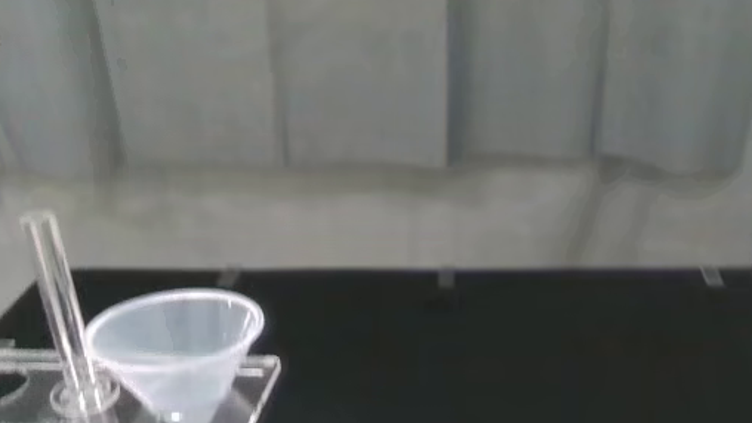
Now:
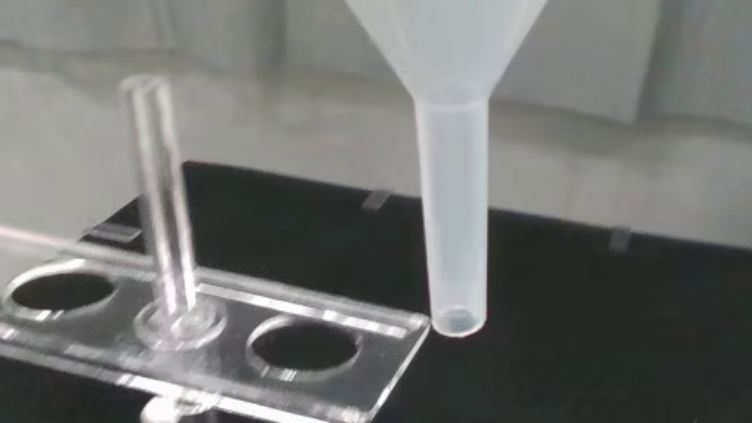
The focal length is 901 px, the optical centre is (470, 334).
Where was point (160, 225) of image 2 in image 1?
[61, 322]
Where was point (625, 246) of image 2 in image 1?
[451, 283]
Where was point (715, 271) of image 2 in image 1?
[530, 291]
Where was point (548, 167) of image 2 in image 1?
[383, 223]
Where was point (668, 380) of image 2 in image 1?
[499, 387]
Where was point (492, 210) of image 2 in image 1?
[331, 270]
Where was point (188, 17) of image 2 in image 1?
[22, 135]
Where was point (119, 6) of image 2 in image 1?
out of view
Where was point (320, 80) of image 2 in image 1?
[158, 175]
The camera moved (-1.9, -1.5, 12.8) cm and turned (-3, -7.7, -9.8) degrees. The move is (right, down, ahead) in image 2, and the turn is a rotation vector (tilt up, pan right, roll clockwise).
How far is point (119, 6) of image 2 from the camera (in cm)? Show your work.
Match in image 1: out of view, so can't triangulate
Estimated depth ~ 121.1 cm
